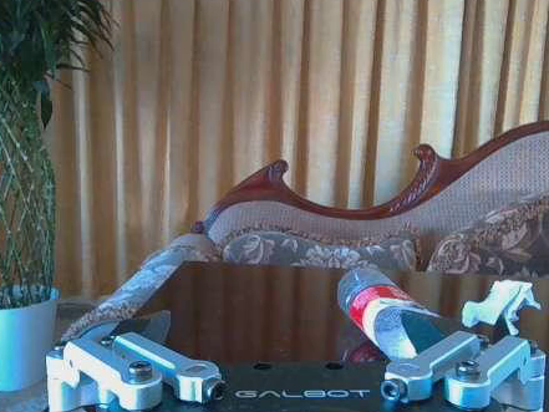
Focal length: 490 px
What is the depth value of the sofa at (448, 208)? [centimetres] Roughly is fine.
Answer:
188 centimetres.
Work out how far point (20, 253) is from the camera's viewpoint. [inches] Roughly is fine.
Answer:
78 inches.
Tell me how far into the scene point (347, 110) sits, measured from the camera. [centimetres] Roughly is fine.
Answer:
242 centimetres.
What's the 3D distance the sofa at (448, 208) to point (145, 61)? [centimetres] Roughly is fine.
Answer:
160 centimetres.
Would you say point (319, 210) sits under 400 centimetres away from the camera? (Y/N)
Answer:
Y.
